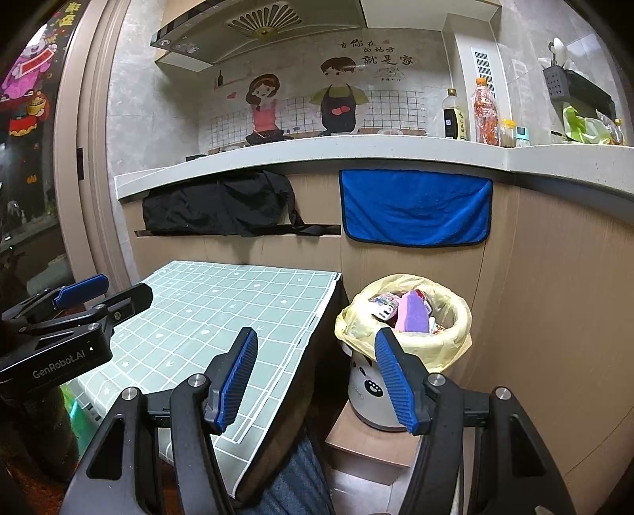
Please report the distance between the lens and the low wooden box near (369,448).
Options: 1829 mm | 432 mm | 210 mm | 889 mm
432 mm
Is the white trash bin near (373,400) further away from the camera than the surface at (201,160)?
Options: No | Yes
No
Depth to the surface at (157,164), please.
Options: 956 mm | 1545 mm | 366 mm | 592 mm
956 mm
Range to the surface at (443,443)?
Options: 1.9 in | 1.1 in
1.9 in
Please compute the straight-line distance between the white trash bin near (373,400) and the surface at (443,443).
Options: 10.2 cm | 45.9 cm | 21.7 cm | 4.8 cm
45.9 cm
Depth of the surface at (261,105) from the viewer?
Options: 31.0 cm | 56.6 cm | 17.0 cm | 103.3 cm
103.3 cm
